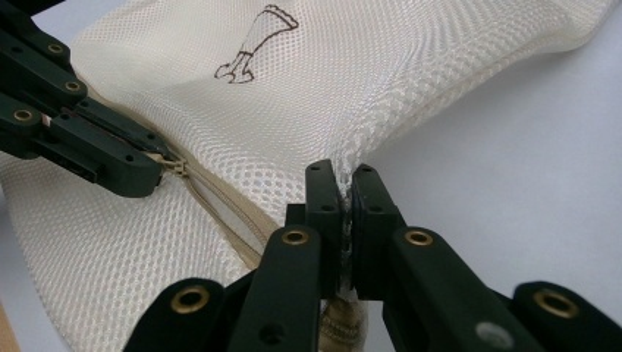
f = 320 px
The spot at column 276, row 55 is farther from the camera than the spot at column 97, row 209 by 72 mm.
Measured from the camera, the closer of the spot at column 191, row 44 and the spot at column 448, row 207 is the spot at column 448, row 207.
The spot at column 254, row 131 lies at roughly 196 mm from the camera.
